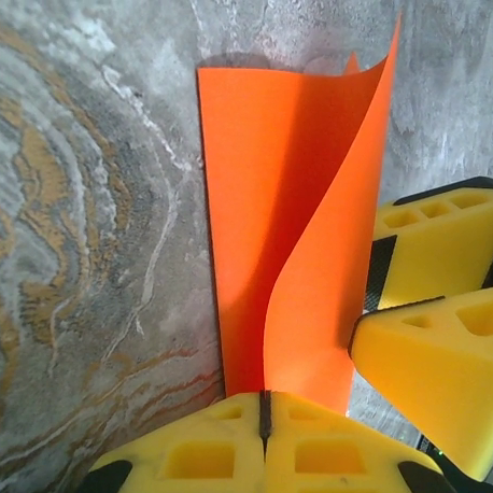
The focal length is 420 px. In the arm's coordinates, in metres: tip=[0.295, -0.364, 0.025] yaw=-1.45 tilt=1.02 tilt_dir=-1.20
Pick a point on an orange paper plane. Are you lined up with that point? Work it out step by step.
Orange paper plane: at (285, 248)
Spot straight below the gripper: (223, 402)
Offset right in the picture ≈ 0.015 m
Offset up in the picture ≈ 0.035 m
Picture right, in the arm's axes = (cos(yaw), sin(yaw)) = (cos(-1.45), sin(-1.45)) = (0.121, -0.993)
Picture up, in the arm's axes = (-sin(yaw), cos(yaw)) = (0.993, 0.121)
Move = offset right · picture right + offset up · picture up = 0.015 · (0.121, -0.993) + 0.035 · (0.993, 0.121) = (0.037, -0.011) m
Target = tip + move = (0.295, -0.364) + (0.037, -0.011) = (0.332, -0.375) m
Distance to move = √(0.037² + (-0.011)²) = 0.039 m
Lined up (within 0.02 m)? 0.039 ≥ 0.02, so no
